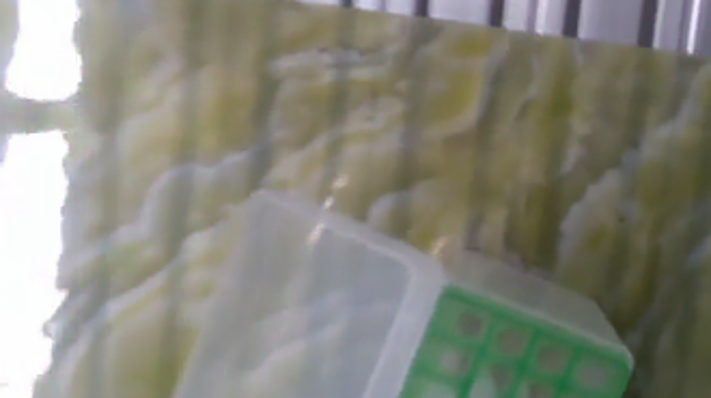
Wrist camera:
1. Camera-to-point at column 494, row 319 range?
A) 81.1 centimetres
B) 38.9 centimetres
B
2. what is distance of the point at column 569, row 3 to the camera
A) 94.9 centimetres
B) 49.7 centimetres
C) 26.0 centimetres
D) 181.1 centimetres
B
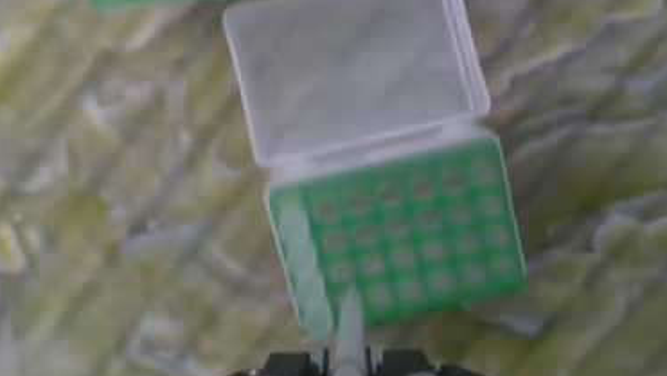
3. Camera-to-point at column 110, row 24 range?
A) 51.4 centimetres
B) 132.0 centimetres
C) 82.4 centimetres
D) 211.6 centimetres
A
4. what is distance of the point at column 387, row 141 to the camera
A) 75.4 centimetres
B) 42.3 centimetres
B
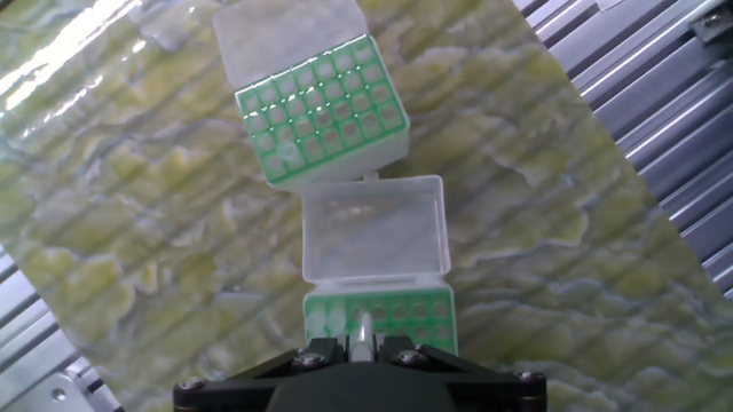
5. Camera-to-point at column 489, row 299 range?
A) 88.2 centimetres
B) 21.8 centimetres
C) 34.8 centimetres
D) 55.4 centimetres
D
6. what is distance of the point at column 418, row 101 to the camera
A) 54.7 centimetres
B) 82.0 centimetres
A
